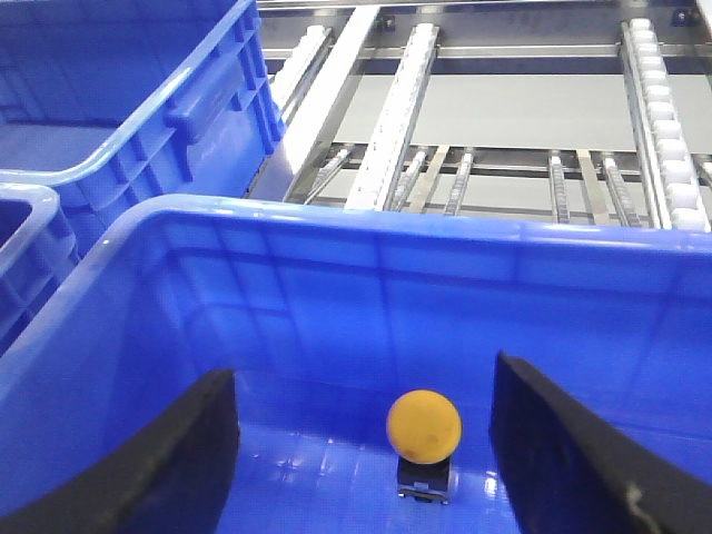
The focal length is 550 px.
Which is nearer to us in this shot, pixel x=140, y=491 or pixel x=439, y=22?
pixel x=140, y=491
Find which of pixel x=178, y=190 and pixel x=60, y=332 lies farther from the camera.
pixel x=178, y=190
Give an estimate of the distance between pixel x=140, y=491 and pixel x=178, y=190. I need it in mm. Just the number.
402
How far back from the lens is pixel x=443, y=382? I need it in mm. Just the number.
356
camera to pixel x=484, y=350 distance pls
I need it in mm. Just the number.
322
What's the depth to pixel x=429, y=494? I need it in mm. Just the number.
319
